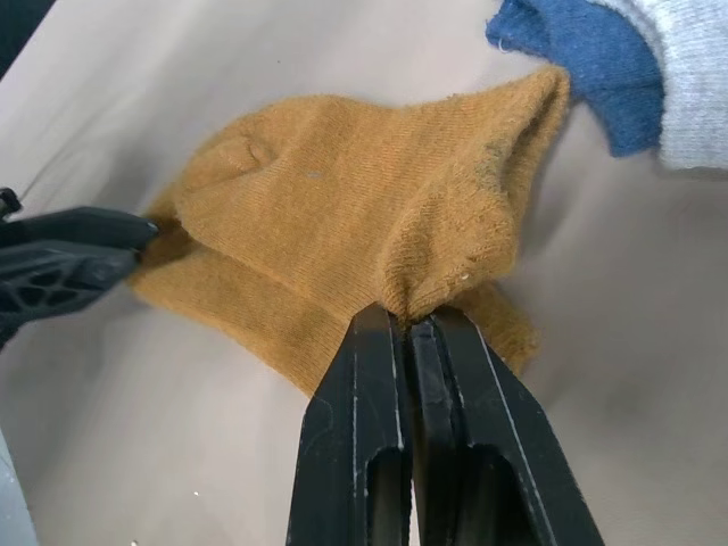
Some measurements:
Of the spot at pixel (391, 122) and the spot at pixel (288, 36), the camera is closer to the spot at pixel (391, 122).
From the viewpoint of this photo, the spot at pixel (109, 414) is 199 mm away.
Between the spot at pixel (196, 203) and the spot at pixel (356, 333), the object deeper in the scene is the spot at pixel (196, 203).
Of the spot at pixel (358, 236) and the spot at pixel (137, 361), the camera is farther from the spot at pixel (137, 361).
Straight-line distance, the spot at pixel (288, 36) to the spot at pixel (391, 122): 123 mm.
